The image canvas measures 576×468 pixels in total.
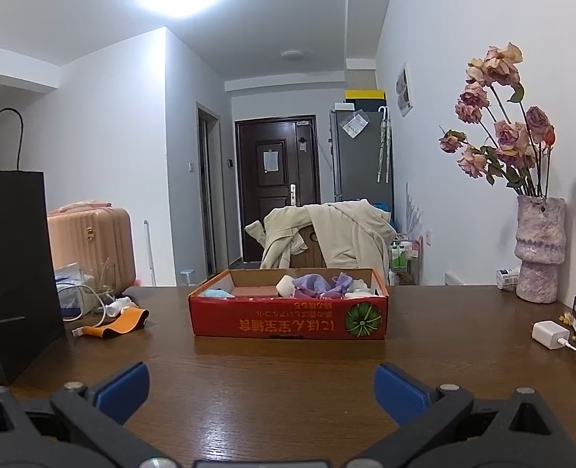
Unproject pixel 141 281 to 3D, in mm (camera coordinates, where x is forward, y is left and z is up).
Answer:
(3073, 1370, -426)

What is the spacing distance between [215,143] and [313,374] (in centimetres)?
424.1

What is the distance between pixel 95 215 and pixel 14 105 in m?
3.903

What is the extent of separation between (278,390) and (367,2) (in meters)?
2.913

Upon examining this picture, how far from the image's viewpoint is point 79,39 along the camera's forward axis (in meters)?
2.539

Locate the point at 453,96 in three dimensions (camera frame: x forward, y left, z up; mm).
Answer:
(1340, -726, 623)

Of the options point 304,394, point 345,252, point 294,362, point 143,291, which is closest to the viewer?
point 304,394

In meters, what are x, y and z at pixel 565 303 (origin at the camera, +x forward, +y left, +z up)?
(0.616, -0.650, -0.130)

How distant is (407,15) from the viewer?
181.8 centimetres

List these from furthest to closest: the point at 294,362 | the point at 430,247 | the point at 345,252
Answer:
the point at 430,247 → the point at 345,252 → the point at 294,362

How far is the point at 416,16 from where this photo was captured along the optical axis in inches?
64.89

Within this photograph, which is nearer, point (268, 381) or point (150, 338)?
point (268, 381)

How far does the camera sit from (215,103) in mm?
4236

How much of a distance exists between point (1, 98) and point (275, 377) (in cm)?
478.7

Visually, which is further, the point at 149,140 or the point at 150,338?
the point at 149,140

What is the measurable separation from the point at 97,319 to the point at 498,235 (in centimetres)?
119.1

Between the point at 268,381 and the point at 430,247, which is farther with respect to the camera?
the point at 430,247

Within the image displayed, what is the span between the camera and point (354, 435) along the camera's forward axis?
11.58 inches

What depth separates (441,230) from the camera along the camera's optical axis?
5.621ft

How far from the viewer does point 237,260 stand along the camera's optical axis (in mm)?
4940

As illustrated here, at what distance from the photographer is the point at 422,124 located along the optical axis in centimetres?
192.6

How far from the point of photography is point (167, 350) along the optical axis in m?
0.506

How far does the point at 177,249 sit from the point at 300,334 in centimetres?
275.7
